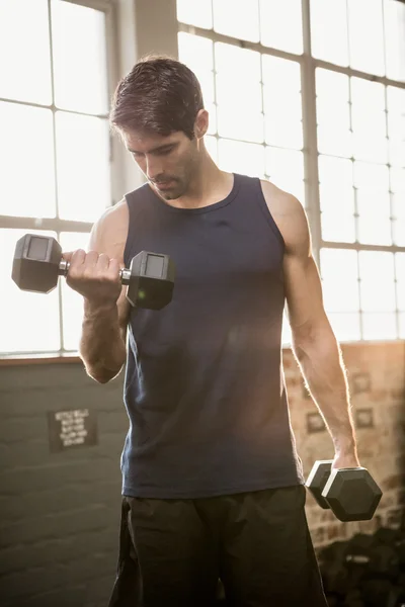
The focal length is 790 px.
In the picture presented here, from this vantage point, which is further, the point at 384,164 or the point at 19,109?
the point at 384,164

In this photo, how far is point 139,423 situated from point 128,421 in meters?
1.45

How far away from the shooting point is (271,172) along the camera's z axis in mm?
4324

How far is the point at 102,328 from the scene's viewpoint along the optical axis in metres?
1.69

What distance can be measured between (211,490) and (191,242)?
1.78 feet

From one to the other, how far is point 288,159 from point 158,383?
9.45 ft

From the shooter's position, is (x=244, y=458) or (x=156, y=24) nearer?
(x=244, y=458)

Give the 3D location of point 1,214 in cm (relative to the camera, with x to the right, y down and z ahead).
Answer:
(-81, -36, 319)

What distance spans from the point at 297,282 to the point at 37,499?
1563mm

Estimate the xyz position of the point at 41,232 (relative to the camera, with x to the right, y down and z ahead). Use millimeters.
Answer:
(-674, -298, 3314)

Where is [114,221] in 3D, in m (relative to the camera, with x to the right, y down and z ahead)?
(-0.20, -0.19, 1.84)

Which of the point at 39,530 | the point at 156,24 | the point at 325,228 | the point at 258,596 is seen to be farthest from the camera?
the point at 325,228

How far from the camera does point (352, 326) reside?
4.69 m

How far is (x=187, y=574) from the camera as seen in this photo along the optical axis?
1.72m

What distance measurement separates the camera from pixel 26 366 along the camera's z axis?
2.95 metres

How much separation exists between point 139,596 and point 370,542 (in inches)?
97.5

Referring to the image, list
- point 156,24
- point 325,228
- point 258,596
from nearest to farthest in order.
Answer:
point 258,596, point 156,24, point 325,228

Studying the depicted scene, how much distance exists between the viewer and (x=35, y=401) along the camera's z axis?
2.96m

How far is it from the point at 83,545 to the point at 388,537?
174 centimetres

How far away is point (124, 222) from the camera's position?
1831 mm

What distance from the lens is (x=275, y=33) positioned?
4.42 m

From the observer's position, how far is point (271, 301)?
5.89ft

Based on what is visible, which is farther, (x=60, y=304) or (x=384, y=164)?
(x=384, y=164)
